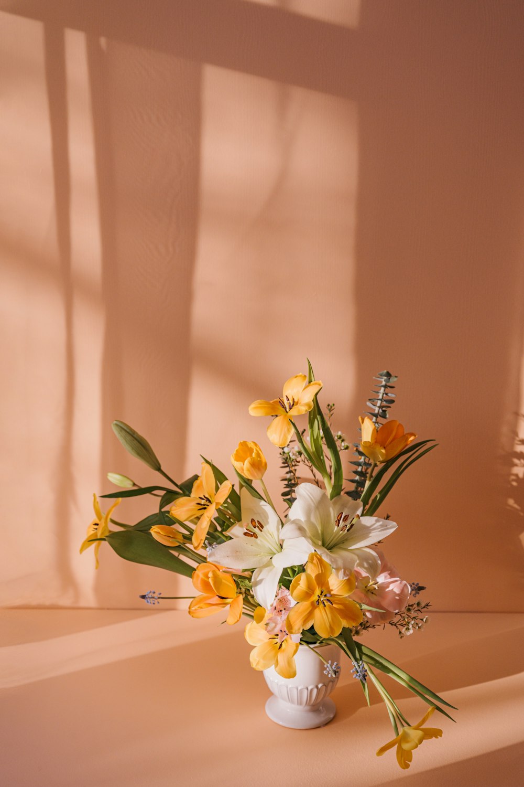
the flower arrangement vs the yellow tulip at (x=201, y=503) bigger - The flower arrangement.
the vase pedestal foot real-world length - 0.1m.
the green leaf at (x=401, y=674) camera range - 1.2m.
